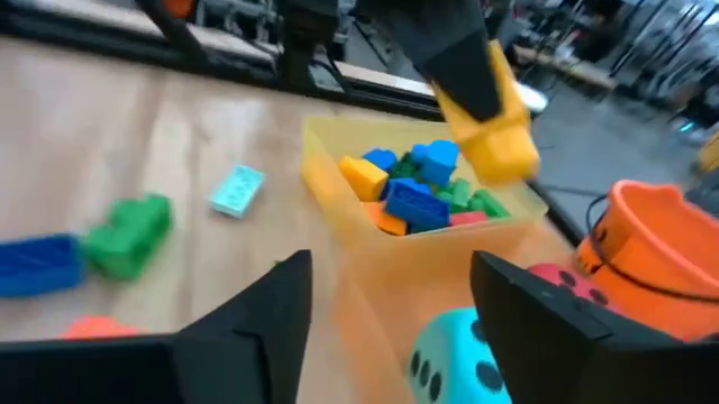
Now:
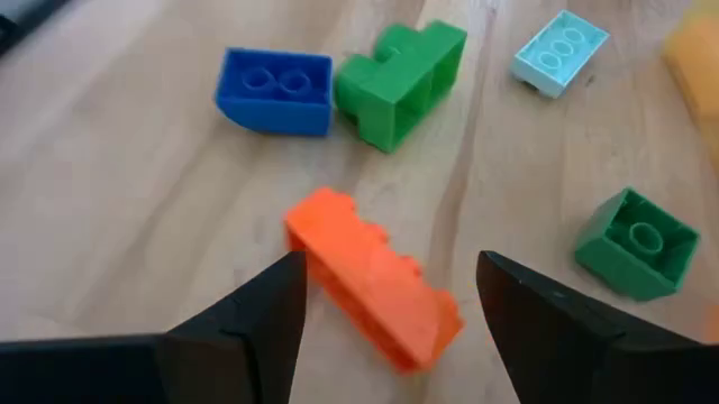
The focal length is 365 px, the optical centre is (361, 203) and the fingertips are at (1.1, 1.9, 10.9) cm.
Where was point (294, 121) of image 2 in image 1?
[51, 281]
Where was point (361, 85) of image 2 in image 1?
[104, 245]
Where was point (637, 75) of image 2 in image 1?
[289, 193]
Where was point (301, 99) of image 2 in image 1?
[55, 265]
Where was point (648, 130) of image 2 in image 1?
[299, 223]
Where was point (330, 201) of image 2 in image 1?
[95, 322]
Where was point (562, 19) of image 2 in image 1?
[237, 171]
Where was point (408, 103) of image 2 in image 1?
[141, 246]
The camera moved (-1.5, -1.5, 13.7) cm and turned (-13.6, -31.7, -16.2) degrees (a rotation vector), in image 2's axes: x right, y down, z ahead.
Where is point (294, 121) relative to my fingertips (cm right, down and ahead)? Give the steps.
In image 1: (51, 281)
Lens distortion: small
Corrected for the turn = (51, 281) rotated by (13.6, 31.7, 16.2) degrees = (308, 141)
Parallax in y = 141 - 121 = 20 px
Pixels from centre = 141 - 203 = -62 px
Depth = (focal length · move down - pixels from centre · move ahead) / parallax = (365 · (-1.5) - (-62) · 13.7) / 20 = (-547.5 - (-849.4)) / 20 = 301.9 / 20 = 15.1 cm
Right of the camera = (x - centre x) · depth / focal length = (294 - 361) · 15.1 / 365 = -2.8 cm
Down from the camera = (y - centre y) · depth / focal length = (121 - 203) · 15.1 / 365 = -3.4 cm
From the fingertips = (right, down, depth) - fingertips = (-2.8, -3.4, 15.1) - (1.1, 1.9, 10.9) = (-3.9, -5.3, 4.2) cm
If I closed now, would that point be between the fingertips? no
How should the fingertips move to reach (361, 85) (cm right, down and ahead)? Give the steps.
In image 1: (104, 245)
Lens distortion: small
Corrected for the turn = (104, 245) rotated by (13.6, 31.7, 16.2) degrees = (346, 122)
Parallax in y = 122 - 85 = 37 px
Pixels from centre = 122 - 203 = -81 px
Depth = (focal length · move down - pixels from centre · move ahead) / parallax = (365 · (-1.5) - (-81) · 13.7) / 37 = (-547.5 - (-1109.7)) / 37 = 562.2 / 37 = 15.2 cm
Right of the camera = (x - centre x) · depth / focal length = (361 - 361) · 15.2 / 365 = 0.0 cm
Down from the camera = (y - centre y) · depth / focal length = (85 - 203) · 15.2 / 365 = -4.9 cm
From the fingertips = (right, down, depth) - fingertips = (0.0, -4.9, 15.2) - (1.1, 1.9, 10.9) = (-1.1, -6.8, 4.3) cm
If I closed now, would that point be between the fingertips? no
